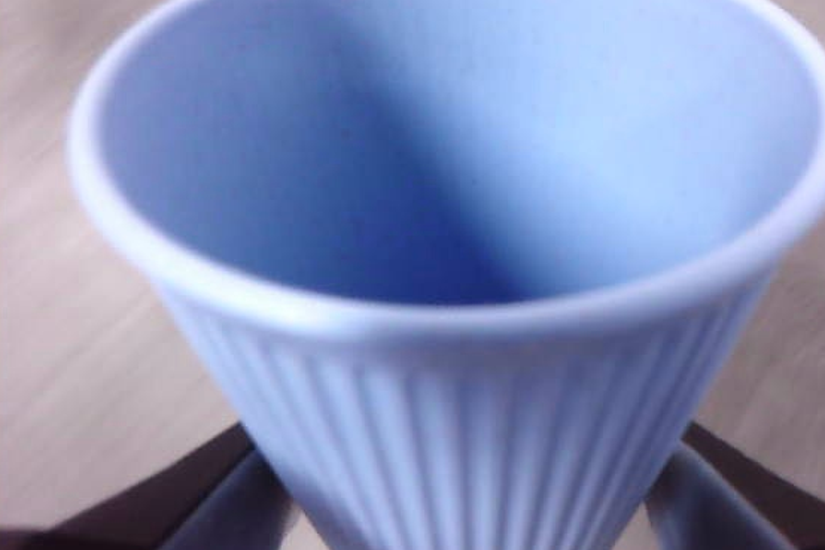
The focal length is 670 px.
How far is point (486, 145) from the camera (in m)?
0.113
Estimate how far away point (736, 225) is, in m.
0.082
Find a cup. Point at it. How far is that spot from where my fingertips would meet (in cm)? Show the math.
Where the fingertips would meet: pixel (471, 410), depth ≈ 13.4 cm
Cup: pixel (475, 313), depth ≈ 5.3 cm
Forward = object depth - fingertip depth = 5.3 - 13.4 = -8.1 cm
Right of the fingertips ≈ 0.0 cm
Down from the fingertips ≈ -2.3 cm
Straight-line distance = √(forward² + right² + down²) = √((-8.1)² + 0.0² + (-2.3)²) = 8.4 cm
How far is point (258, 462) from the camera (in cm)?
10.2
